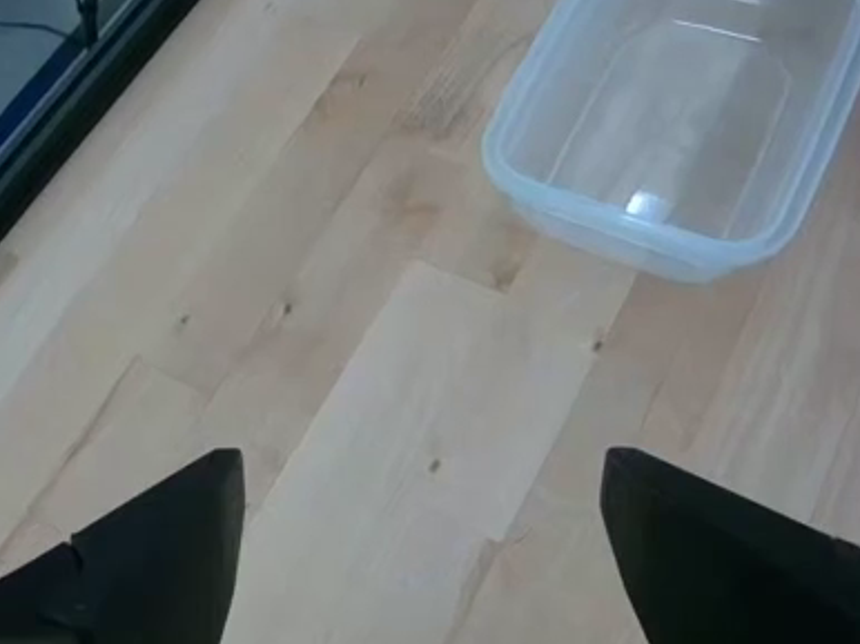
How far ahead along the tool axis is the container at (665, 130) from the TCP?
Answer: 0.260 m
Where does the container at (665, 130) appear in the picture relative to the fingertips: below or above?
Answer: above
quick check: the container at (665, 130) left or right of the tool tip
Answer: right
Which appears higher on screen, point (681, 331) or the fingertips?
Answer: point (681, 331)
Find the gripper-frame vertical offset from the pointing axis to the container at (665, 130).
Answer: 0.042 m up
